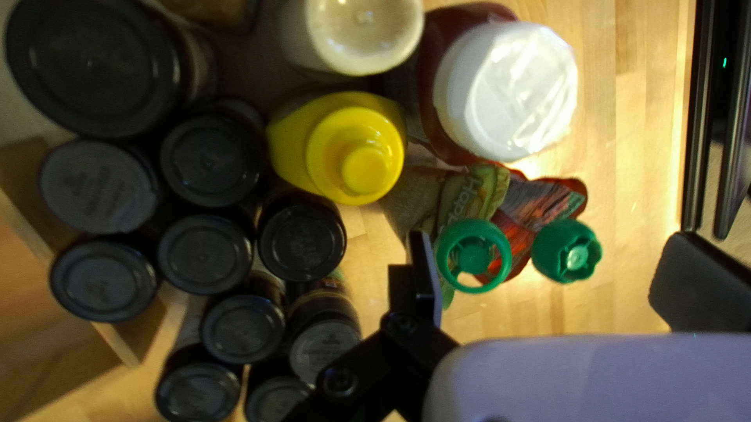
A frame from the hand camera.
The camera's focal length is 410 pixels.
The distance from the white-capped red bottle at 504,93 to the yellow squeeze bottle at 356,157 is 6cm.
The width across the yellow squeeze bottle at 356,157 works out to 5cm.
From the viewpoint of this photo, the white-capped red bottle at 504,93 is 16cm away.
